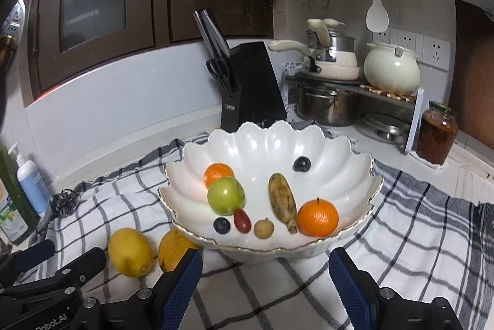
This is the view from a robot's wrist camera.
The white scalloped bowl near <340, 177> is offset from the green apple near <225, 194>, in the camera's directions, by 16.4 cm right, 2.6 cm up and 5.8 cm forward.
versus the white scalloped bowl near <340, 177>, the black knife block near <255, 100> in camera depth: farther
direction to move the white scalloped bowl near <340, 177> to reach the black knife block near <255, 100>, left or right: left
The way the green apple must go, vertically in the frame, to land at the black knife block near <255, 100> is up.
